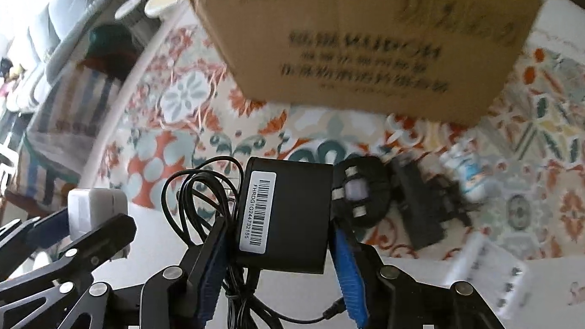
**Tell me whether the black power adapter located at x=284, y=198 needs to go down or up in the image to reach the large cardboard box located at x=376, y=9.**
Up

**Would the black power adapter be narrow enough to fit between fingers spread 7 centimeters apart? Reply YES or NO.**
YES

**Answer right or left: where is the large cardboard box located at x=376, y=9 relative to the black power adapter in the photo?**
Right

